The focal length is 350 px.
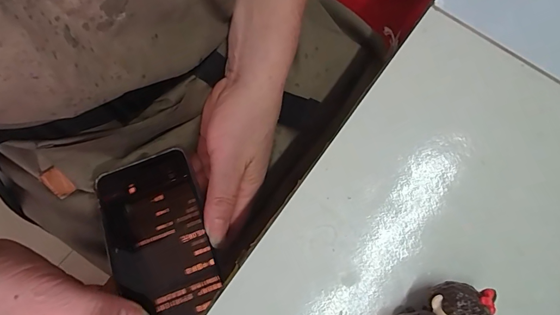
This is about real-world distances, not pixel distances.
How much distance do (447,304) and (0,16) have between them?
0.214m

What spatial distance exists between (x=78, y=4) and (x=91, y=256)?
225mm

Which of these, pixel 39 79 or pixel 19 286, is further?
pixel 19 286

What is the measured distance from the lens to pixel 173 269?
0.807 ft

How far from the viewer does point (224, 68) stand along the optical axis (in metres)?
0.282

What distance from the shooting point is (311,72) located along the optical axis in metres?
0.302

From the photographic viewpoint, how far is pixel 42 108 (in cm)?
17.5

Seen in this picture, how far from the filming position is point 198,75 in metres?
0.273

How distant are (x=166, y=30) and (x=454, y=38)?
6.84 inches

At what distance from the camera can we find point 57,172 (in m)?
0.276

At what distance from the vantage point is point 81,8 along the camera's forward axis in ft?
0.546

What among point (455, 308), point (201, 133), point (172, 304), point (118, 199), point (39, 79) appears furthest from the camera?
point (201, 133)

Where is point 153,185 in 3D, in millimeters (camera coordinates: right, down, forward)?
(-99, 22, 270)

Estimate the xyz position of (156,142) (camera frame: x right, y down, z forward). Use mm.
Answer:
(-100, -12, 283)

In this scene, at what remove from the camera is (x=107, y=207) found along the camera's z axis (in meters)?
0.264

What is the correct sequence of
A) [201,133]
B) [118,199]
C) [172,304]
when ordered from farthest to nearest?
[201,133] → [118,199] → [172,304]

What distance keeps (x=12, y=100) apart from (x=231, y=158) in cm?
12.3

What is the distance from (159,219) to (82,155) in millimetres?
86

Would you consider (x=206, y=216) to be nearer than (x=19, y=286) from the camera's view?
No

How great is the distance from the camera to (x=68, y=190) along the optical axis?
11.09 inches

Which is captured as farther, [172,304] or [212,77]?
[212,77]

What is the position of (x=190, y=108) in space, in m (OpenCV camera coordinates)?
(-0.072, -0.039, 0.280)

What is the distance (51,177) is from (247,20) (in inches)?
7.71
